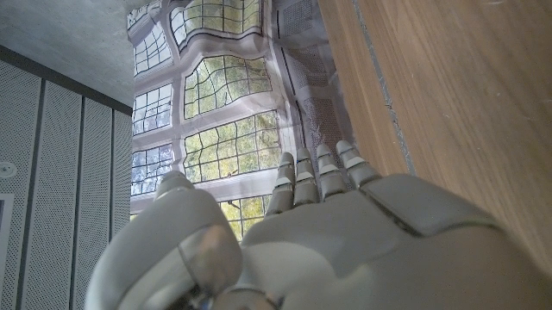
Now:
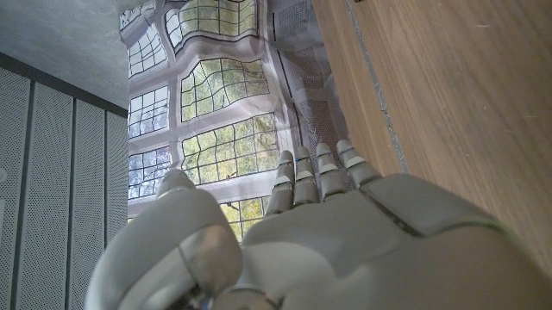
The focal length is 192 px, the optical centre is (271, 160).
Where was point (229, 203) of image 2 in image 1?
[230, 201]
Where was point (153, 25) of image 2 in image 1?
[158, 23]
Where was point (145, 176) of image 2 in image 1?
[148, 173]
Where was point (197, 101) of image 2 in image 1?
[200, 98]
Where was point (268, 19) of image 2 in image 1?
[272, 16]
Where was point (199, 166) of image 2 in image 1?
[201, 164]
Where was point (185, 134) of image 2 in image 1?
[188, 132]
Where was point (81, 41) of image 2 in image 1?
[90, 40]
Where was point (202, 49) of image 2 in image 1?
[205, 46]
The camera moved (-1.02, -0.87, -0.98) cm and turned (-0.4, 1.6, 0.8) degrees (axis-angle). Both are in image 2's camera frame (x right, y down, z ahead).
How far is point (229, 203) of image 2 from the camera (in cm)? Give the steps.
Match in image 1: (230, 201)
Lens distortion: small
Without the rotation = (230, 201) rotated by (0.4, -1.6, -0.8) degrees = (225, 200)
Disparity in x = 225 - 229 = -4 px, too small to triangulate
Depth ~ 57.3 cm
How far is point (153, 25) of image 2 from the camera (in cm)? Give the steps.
Match in image 1: (158, 23)
Lens distortion: small, but non-square pixels can throw off triangulation
Depth ~ 79.7 cm
